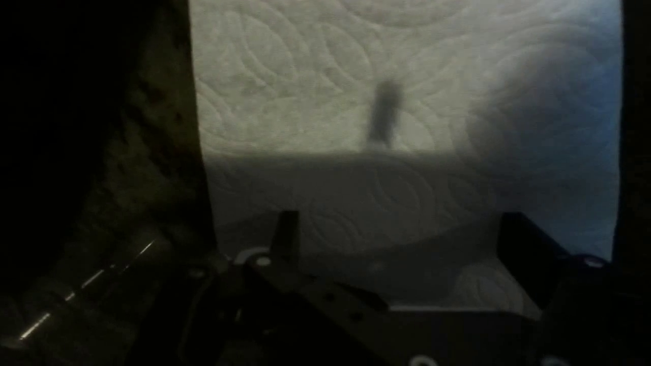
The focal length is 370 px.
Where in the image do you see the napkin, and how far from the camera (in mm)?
(417,152), 151 mm

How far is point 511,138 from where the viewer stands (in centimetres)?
14.1

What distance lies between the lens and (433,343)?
0.257 feet

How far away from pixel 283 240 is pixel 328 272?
61 mm

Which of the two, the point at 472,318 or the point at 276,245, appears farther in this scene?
the point at 276,245

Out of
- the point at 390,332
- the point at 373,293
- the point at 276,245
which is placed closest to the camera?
the point at 390,332

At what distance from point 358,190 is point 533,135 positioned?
2.79 inches

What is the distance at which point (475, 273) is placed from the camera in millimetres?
167

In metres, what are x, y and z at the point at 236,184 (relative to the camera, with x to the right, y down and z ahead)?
(-0.044, 0.000, 0.177)

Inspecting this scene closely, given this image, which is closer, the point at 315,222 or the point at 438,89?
the point at 438,89

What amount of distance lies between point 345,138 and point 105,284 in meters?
0.18

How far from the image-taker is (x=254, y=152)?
0.552 feet

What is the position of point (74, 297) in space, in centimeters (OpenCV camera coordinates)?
(-15.9, 7.1, 23.5)

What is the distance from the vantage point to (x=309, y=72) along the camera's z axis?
0.15 metres

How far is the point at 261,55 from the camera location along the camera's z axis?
5.85 inches

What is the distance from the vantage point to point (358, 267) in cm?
17.9

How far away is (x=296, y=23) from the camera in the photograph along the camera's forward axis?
14.1cm
